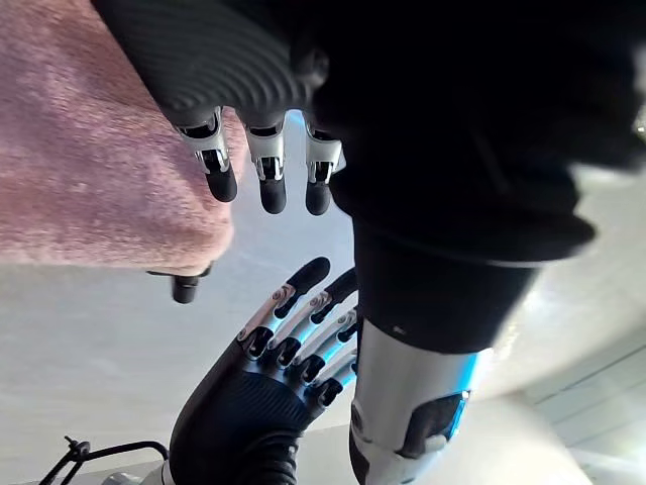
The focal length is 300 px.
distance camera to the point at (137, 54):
0.072 m
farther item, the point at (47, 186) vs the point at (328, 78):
The point at (47, 186)
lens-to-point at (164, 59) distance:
0.072 m
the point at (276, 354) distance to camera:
0.173 m
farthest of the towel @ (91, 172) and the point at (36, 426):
The point at (36, 426)
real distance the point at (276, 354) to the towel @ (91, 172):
0.129 m
